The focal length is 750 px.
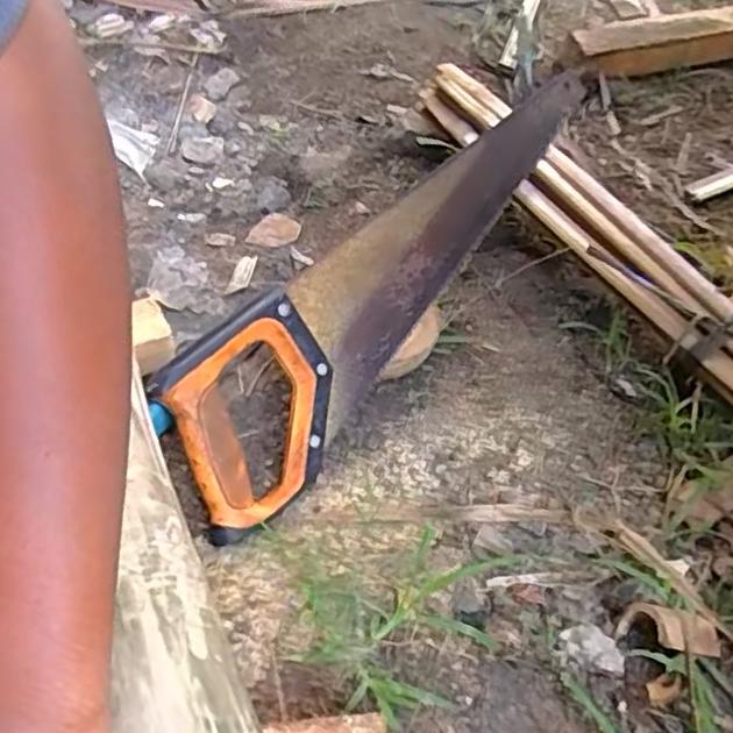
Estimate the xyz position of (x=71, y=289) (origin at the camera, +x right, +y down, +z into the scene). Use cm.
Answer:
(-10.3, -2.7, 26.3)

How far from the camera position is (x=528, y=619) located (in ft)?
1.760

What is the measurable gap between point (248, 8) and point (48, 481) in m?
0.866

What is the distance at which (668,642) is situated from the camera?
1.642 ft

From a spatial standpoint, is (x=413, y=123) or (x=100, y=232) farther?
(x=413, y=123)

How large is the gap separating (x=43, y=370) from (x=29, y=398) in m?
0.010

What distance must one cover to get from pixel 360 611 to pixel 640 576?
0.201 meters

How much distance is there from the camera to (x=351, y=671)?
0.494 meters

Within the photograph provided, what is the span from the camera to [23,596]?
0.817 ft

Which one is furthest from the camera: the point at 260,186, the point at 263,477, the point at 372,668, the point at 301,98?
the point at 301,98

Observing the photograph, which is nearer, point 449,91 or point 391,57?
point 449,91

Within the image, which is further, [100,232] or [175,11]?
[175,11]

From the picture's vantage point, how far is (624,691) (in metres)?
0.508

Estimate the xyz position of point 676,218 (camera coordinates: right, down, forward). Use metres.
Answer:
(0.348, -0.166, 0.845)

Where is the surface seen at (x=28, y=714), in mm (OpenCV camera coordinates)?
(-111, 114, 247)

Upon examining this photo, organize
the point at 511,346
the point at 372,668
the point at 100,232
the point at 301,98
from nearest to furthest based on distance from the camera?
1. the point at 100,232
2. the point at 372,668
3. the point at 511,346
4. the point at 301,98

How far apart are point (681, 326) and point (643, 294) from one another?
3.9 centimetres

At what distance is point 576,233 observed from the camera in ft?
2.222

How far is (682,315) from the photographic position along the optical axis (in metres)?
0.622

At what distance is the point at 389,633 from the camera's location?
507mm

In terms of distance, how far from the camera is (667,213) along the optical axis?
84.8cm

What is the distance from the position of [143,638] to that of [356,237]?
0.343 meters

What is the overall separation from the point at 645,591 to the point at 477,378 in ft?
0.738
